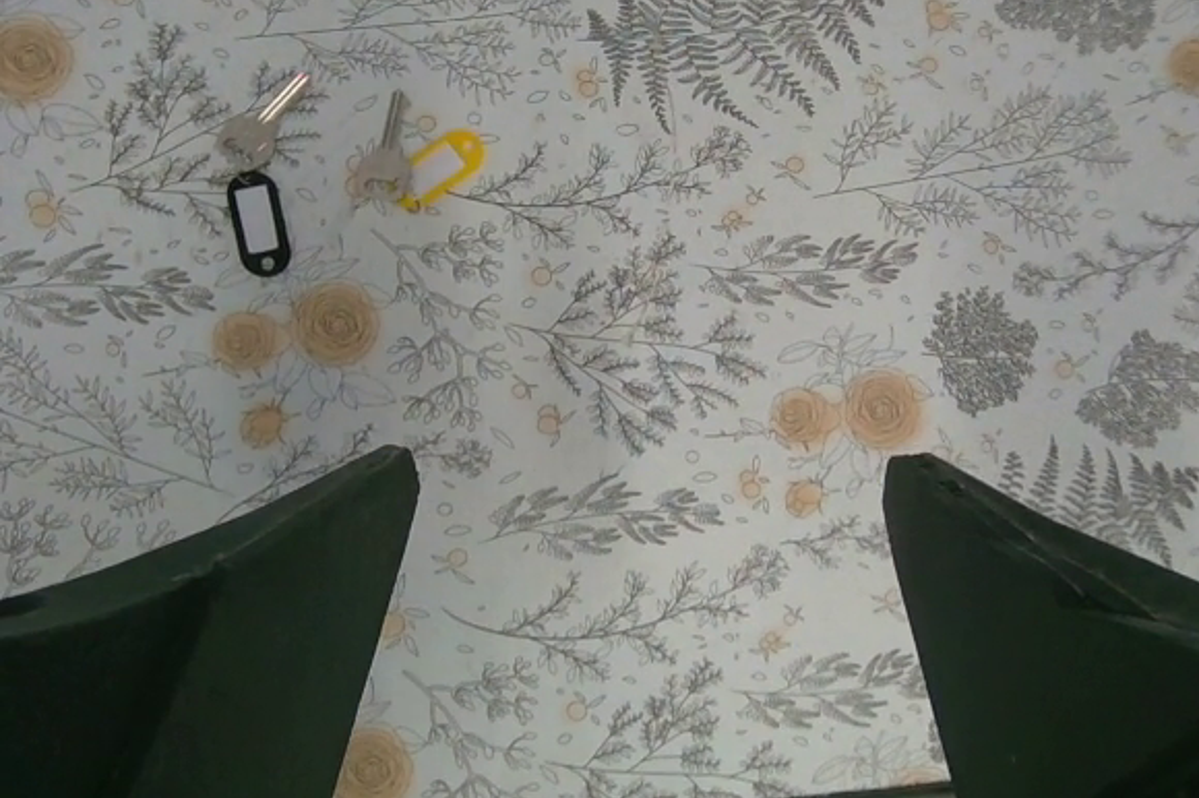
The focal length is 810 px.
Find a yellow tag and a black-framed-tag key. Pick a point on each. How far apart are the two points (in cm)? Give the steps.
Yellow tag: pixel (447, 162), depth ≈ 37.2 cm
Black-framed-tag key: pixel (255, 195), depth ≈ 36.1 cm
Offset across the image ≈ 8.6 cm
Depth offset = 37.2 − 36.1 = 1.1 cm
Straight-line distance = √(offset across the image² + depth offset²) = √(8.6² + 1.1²) = 8.7 cm
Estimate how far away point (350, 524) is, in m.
0.120
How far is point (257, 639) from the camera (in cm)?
9.4
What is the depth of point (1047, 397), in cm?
39.9
